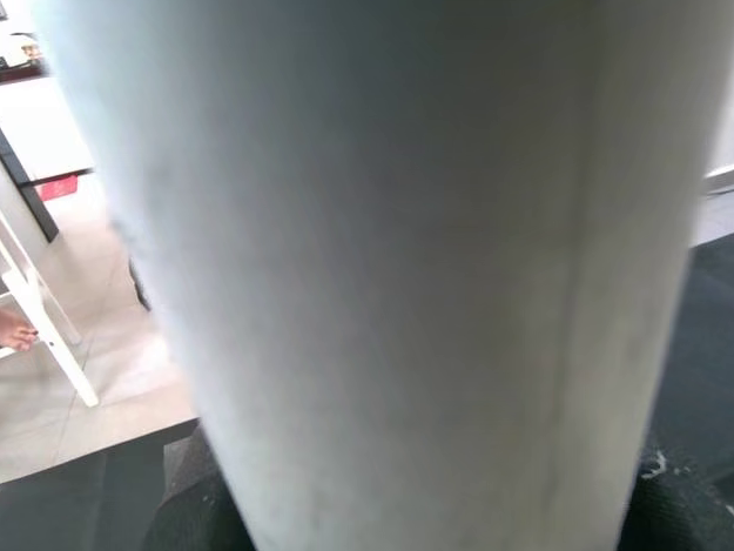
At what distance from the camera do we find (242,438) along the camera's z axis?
0.198ft

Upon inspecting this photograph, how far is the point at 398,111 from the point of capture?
4.0 cm

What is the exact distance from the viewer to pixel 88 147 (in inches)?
2.03

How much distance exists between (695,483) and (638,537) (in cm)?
1.0

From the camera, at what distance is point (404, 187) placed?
42 millimetres

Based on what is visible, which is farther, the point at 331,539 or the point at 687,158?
the point at 331,539

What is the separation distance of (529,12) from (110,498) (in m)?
0.28

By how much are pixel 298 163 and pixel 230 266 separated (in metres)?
0.01

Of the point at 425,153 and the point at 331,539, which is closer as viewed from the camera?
the point at 425,153

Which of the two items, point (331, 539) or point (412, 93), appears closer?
point (412, 93)

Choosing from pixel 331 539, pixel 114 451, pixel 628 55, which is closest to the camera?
pixel 628 55

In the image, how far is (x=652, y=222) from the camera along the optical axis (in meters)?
0.04

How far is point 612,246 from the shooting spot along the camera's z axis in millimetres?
43

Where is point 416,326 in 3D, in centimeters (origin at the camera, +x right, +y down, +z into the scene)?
(0.5, 0.5, 4.7)

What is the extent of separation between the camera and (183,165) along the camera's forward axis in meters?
0.04

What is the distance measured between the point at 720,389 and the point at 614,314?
0.870ft

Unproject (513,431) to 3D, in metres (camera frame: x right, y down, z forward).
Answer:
(0.016, 0.017, 0.051)

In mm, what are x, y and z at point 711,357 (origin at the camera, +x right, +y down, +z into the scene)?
(196, 47, 268)

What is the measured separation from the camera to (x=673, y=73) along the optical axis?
39mm

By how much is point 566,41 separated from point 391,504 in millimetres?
52

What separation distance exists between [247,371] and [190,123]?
0.03 m

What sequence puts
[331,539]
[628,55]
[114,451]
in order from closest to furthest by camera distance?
[628,55], [331,539], [114,451]

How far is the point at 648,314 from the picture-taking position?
1.92 inches
